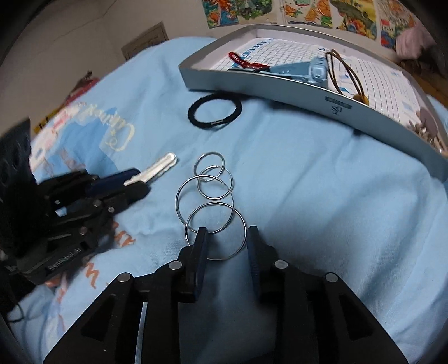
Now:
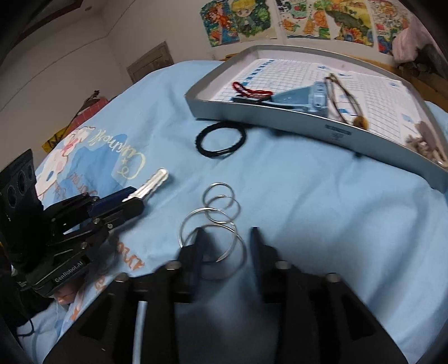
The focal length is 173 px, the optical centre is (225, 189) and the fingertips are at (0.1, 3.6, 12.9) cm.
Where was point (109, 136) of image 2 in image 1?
[100, 111]
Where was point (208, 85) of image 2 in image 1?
[204, 58]
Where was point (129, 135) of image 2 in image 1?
[119, 107]
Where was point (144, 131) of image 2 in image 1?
[134, 101]
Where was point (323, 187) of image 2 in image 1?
[320, 165]
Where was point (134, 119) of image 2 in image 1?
[126, 92]
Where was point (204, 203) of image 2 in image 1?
[196, 173]
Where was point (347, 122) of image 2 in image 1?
[347, 97]
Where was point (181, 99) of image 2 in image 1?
[174, 70]
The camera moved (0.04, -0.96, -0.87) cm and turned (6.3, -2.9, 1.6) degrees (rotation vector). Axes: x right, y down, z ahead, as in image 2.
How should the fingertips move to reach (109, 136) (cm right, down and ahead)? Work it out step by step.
In image 1: (100, 111)
Lens distortion: too large to triangulate
Depth by eye ≈ 23.9 cm
Right of the camera ≈ -20.2 cm
Down from the camera ≈ -9.1 cm
Offset = (right, down, depth) - fingertips = (-20.2, -9.1, 23.9) - (0.1, 3.6, 12.9) = (-20.3, -12.7, 11.0) cm
Is that point where the fingertips would close? no
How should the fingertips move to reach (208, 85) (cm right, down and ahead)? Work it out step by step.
In image 1: (204, 58)
Lens distortion: too large to triangulate
Depth by eye ≈ 22.2 cm
Right of the camera ≈ -2.5 cm
Down from the camera ≈ -15.4 cm
Offset = (right, down, depth) - fingertips = (-2.5, -15.4, 22.2) - (0.1, 3.6, 12.9) = (-2.6, -19.0, 9.3) cm
Is that point where the fingertips would close? no
